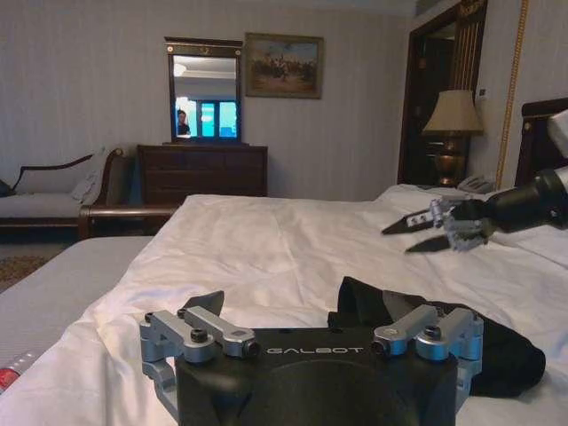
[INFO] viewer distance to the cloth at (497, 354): 46 cm.
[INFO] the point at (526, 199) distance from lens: 38 cm.
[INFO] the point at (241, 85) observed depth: 356 cm.
